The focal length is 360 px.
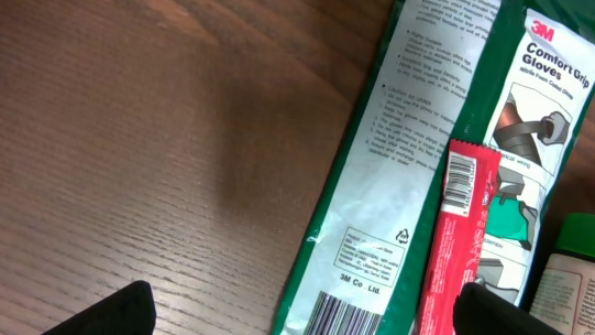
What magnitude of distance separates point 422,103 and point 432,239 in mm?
74

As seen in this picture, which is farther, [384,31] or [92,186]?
[384,31]

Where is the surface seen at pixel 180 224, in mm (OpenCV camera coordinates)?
(-63, 31, 192)

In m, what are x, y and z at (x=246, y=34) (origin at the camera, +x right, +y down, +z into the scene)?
(-0.028, -0.073, 0.197)

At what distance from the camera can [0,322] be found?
181mm

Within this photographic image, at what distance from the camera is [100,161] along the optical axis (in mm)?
188

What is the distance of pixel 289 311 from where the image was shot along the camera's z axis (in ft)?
0.626

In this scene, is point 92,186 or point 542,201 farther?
point 542,201

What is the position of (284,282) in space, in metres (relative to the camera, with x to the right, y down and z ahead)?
(-0.007, 0.064, 0.199)

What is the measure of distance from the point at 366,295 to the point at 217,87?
5.44 inches

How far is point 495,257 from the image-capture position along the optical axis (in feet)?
0.651

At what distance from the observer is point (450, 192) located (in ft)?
0.628

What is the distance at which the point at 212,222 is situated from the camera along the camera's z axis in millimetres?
194

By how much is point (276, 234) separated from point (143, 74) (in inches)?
4.38

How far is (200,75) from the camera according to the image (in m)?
0.194

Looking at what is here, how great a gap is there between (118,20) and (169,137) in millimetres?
66

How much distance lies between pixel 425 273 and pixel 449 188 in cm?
4.8

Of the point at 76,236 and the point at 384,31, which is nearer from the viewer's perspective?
the point at 76,236

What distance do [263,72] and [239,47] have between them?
1.8 centimetres

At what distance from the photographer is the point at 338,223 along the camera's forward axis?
19.3 centimetres

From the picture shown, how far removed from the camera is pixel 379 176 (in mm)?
192
